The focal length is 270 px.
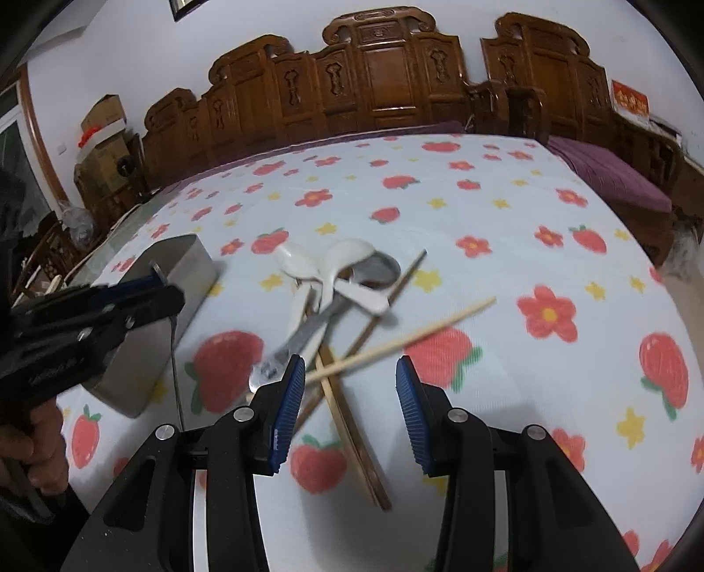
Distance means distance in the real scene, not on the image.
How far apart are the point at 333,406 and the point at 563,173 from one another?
502mm

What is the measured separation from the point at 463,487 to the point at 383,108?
51.28 inches

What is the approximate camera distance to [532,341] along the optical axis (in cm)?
15.9

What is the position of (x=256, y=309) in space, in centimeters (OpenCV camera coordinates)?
(-8.7, 1.1, 23.9)

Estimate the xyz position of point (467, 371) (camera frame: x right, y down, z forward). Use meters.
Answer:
(0.075, 0.048, 0.159)

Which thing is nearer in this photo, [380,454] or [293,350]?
[380,454]

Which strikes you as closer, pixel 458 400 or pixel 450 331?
pixel 458 400

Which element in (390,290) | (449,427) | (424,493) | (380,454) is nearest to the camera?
(449,427)

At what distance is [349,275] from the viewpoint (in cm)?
22.0

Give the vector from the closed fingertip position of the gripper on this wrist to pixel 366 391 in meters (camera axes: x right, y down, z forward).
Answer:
(0.009, 0.024, 0.037)

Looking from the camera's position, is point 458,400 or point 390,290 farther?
point 390,290

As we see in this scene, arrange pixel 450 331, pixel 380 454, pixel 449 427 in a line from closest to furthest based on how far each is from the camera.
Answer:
pixel 449 427, pixel 380 454, pixel 450 331

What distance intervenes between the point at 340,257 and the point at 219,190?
19.17 inches

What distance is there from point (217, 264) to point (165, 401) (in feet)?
0.60

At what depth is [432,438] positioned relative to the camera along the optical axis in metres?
0.07

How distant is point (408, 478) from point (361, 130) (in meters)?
1.29

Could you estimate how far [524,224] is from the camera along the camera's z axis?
248 millimetres

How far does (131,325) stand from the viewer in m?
0.10

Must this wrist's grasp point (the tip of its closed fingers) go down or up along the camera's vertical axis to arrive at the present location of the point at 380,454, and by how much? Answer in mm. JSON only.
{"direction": "down", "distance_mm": 54}

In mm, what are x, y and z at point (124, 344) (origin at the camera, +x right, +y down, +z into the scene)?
(-191, 41, 167)

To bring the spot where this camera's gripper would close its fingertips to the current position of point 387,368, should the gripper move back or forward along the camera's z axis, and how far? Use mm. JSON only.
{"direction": "forward", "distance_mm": 45}

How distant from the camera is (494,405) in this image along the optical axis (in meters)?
0.14

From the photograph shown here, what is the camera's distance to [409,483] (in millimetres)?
120

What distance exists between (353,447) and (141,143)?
2.31m

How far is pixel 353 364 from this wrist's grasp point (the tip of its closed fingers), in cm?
4.8

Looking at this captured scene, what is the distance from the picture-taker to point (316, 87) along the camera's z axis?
998 mm

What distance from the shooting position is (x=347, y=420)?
0.15 metres
